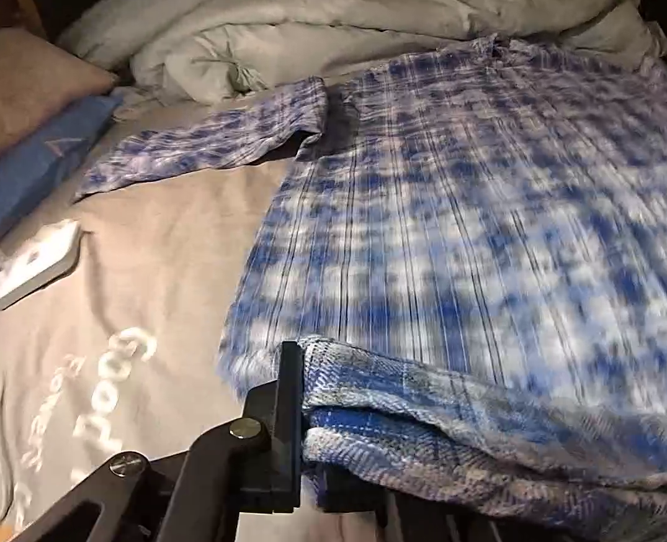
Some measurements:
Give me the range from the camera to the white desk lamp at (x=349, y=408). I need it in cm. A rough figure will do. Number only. Not in this picture
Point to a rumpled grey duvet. (x=362, y=1)
